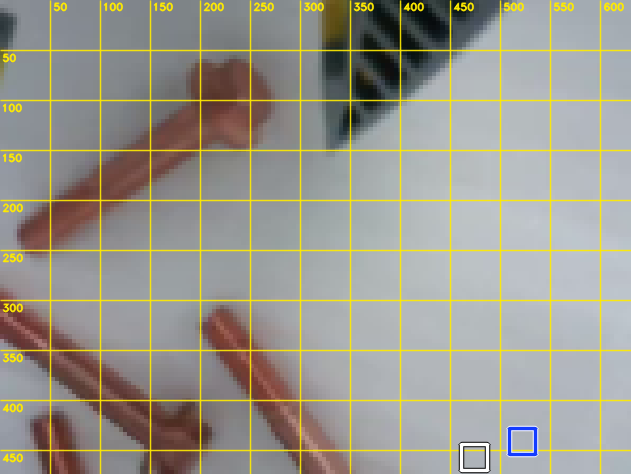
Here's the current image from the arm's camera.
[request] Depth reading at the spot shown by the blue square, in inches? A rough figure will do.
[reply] 5
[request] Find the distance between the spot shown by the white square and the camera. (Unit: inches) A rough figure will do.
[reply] 5
